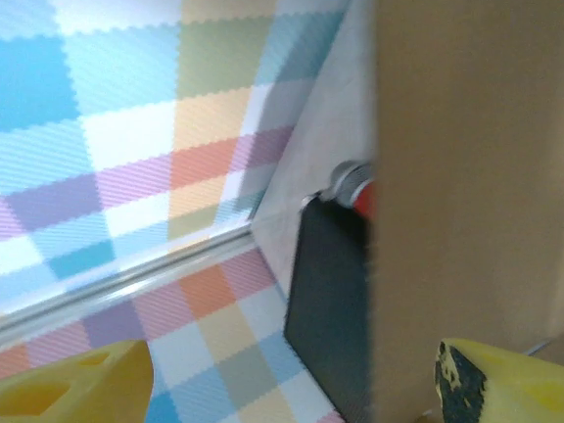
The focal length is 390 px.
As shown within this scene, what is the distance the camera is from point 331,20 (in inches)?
15.16

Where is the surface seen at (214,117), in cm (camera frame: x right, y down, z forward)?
(-7.6, -10.6, 43.7)

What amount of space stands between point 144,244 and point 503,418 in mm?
627

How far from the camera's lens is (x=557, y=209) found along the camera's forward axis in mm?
176

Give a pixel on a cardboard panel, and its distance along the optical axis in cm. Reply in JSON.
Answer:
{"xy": [467, 173], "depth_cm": 13.8}

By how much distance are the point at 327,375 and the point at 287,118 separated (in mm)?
350

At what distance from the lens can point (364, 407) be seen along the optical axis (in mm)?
461

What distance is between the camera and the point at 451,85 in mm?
121

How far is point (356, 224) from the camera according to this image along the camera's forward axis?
0.392m

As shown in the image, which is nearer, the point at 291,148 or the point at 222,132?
the point at 222,132

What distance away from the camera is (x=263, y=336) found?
29.10 inches

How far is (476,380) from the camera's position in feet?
0.241

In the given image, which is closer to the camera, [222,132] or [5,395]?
[5,395]

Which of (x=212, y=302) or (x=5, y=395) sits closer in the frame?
(x=5, y=395)

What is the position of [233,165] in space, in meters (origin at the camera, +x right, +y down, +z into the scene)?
(-0.070, -0.065, 0.554)

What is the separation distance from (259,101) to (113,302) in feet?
1.528

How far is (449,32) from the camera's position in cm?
11.3

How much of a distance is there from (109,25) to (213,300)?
0.555 metres
